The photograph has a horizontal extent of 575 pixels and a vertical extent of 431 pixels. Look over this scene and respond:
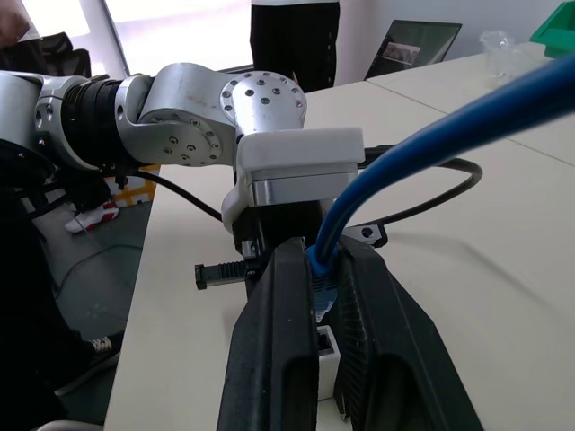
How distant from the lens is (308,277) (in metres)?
0.074

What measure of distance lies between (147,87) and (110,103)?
0.027m

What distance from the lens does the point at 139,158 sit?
244 mm

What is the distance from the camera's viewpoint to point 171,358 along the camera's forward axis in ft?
0.672

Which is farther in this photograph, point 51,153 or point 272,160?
point 51,153

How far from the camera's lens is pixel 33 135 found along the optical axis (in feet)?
0.789

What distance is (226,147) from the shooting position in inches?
9.04

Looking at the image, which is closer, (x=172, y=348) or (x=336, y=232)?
(x=336, y=232)

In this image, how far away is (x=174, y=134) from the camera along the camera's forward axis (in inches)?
8.81

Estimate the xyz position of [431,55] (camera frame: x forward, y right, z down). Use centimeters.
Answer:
(93.2, 40.0, -43.4)

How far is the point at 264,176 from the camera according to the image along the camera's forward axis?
130 millimetres

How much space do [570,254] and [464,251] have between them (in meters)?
0.063

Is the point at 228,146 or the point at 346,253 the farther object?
the point at 228,146

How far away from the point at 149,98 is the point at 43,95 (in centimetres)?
7.9

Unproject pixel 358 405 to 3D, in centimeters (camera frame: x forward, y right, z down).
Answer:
(6.4, 1.4, 3.5)

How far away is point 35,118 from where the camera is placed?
0.239m

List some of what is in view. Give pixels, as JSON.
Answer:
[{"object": "person", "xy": [293, 35]}]

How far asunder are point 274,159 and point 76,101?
0.185 metres
